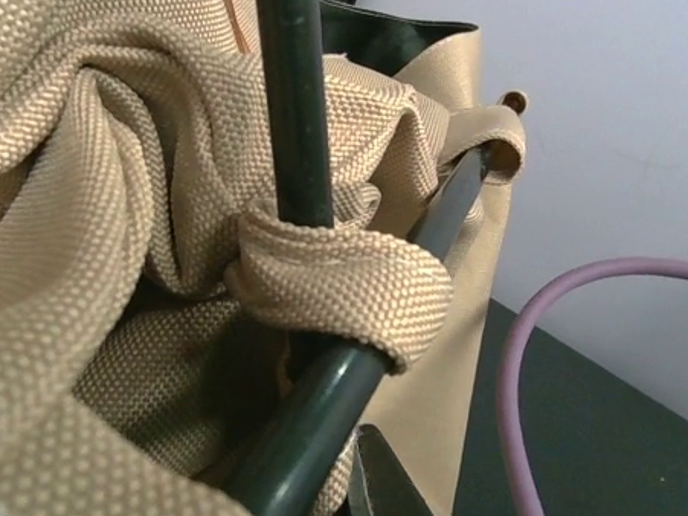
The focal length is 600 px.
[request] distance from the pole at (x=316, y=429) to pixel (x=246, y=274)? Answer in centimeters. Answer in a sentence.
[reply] distance from the pole at (x=316, y=429) to pixel (x=246, y=274) is roughly 2.4cm
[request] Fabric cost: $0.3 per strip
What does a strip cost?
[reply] $0.3 per strip
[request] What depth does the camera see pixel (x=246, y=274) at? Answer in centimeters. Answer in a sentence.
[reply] From the viewpoint of this photo, pixel (x=246, y=274) is 8.1cm away.
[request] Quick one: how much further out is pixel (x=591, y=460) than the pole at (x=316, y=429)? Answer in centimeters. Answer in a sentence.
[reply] Pixel (x=591, y=460) sits deeper in the scene than the pole at (x=316, y=429), by 44.2cm.
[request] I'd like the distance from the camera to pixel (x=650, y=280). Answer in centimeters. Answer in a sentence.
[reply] By my estimate, pixel (x=650, y=280) is 64.1cm from the camera.
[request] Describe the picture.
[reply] A close-up shows coarse beige fabric looped around dark, glossy poles, with a curved purple cord or tube to the right against a pale wall and dark surface.
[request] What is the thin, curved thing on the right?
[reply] A purple cord or tube
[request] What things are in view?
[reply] Beige woven fabric, dark poles, a purple cord-like curve, a dark surface and a pale wall.
